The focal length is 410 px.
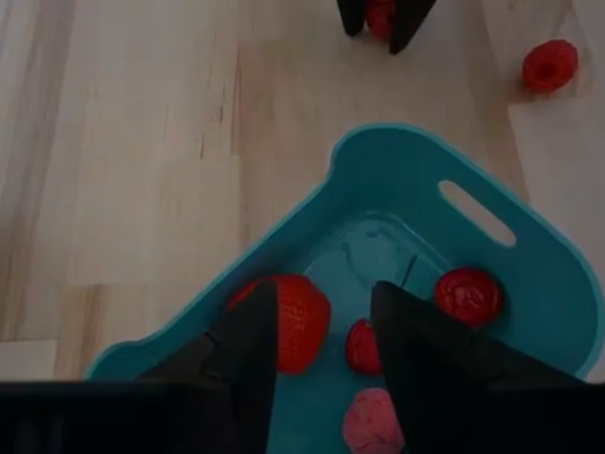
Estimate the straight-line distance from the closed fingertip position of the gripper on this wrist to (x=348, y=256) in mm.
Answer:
81

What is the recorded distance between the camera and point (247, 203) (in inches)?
8.15

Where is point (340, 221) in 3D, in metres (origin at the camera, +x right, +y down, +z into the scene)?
(0.017, -0.003, 0.187)

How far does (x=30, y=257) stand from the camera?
0.207m

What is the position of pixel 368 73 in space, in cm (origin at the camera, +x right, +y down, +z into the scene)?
(3.6, -8.4, 22.7)

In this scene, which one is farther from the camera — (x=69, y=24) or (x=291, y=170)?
(x=69, y=24)

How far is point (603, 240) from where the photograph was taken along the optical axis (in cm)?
18.7

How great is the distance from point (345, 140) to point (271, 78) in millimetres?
103

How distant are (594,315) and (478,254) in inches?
1.96

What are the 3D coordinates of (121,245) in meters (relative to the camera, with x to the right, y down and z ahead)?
(-0.093, 0.009, 0.205)

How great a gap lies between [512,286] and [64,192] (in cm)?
22.2

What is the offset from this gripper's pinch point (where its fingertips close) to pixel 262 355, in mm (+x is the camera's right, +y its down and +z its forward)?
(-14, 4, -34)

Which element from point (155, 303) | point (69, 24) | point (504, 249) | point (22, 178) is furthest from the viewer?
point (69, 24)

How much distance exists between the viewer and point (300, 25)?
0.793 feet

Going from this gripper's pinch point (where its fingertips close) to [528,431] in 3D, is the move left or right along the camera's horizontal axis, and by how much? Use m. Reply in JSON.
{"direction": "right", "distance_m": 0.021}

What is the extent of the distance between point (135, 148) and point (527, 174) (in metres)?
0.203

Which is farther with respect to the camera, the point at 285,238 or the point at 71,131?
the point at 71,131

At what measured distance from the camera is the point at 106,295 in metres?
0.197

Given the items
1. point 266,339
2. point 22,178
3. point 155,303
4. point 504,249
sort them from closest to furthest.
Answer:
point 266,339 < point 504,249 < point 155,303 < point 22,178

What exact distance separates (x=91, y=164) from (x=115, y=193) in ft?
0.082

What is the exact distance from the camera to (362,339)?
170 millimetres

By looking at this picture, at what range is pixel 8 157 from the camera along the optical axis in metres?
0.229

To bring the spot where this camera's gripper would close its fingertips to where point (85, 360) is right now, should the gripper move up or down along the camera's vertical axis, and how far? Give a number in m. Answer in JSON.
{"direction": "down", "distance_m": 0.043}

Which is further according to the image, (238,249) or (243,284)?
(238,249)

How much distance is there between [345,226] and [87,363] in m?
0.137

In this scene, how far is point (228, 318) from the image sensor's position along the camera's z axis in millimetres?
80

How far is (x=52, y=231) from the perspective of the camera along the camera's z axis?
211mm
